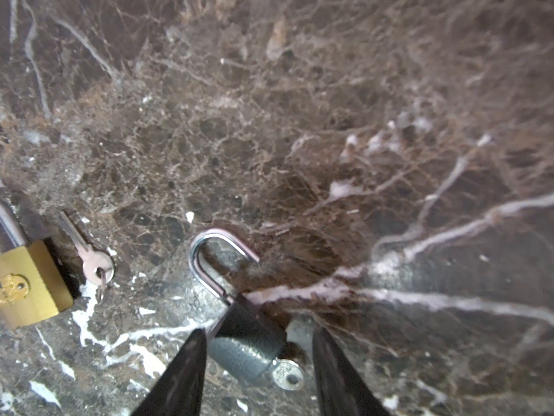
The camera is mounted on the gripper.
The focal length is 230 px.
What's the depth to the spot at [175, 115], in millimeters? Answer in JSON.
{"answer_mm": 96}
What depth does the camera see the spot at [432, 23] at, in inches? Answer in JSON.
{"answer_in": 3.0}
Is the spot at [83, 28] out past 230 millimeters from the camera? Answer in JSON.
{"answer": false}
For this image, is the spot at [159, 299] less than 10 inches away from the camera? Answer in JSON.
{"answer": true}
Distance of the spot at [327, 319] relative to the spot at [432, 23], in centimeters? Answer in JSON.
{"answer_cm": 10.7}
